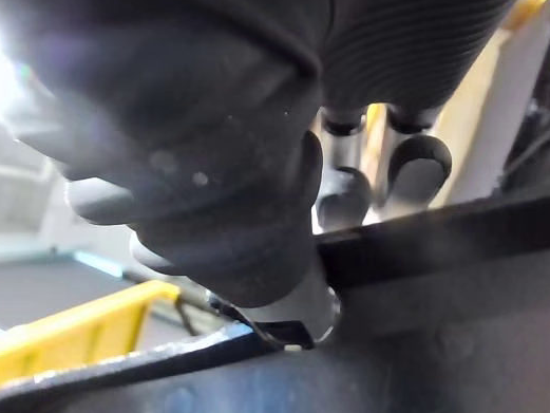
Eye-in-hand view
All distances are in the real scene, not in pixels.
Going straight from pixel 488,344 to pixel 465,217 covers 40 mm.
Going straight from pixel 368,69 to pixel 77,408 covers 150 mm.
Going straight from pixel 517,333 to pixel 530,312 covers 8 mm.
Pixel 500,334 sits 93 mm from the camera.
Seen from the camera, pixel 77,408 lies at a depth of 117 mm.
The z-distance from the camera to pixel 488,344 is 92 mm.
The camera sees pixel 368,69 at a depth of 81 mm.
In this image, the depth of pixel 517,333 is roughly 92 mm.
